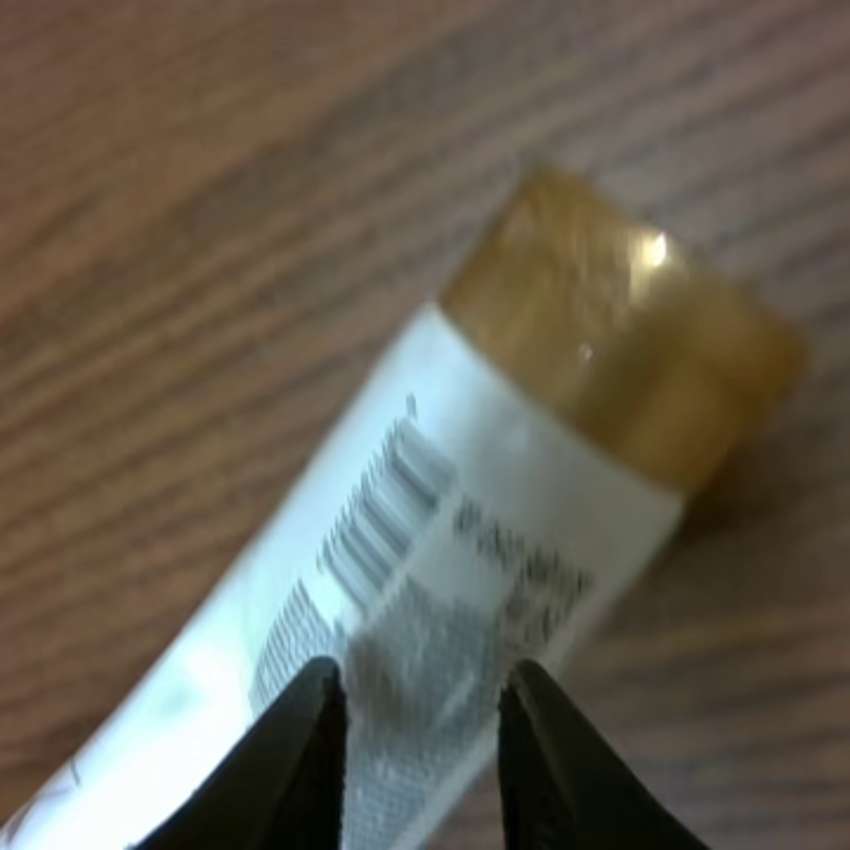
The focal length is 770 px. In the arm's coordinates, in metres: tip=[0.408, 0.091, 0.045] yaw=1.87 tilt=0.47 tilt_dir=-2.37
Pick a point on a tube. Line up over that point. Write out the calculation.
Tube: at (570, 388)
Where the gripper would land: (431, 678)
Error right in the image ~ 0.018 m
Error up in the image ~ 0.039 m
Image right, in the arm's axes = (cos(yaw), sin(yaw)) = (cos(1.87), sin(1.87)) = (-0.295, 0.956)
Image up, in the arm's axes = (-sin(yaw), cos(yaw)) = (-0.956, -0.295)
Move = error right * image right + error up * image up = 0.018 * (-0.295, 0.956) + 0.039 * (-0.956, -0.295) = (-0.043, 0.006) m
New position = tip + move = (0.408, 0.091) + (-0.043, 0.006) = (0.365, 0.097) m
Length of the move = sqrt((-0.043)**2 + 0.006**2) = 0.043 m
Lined up before moving (within 0.02 m)? 0.043 >= 0.02, so no
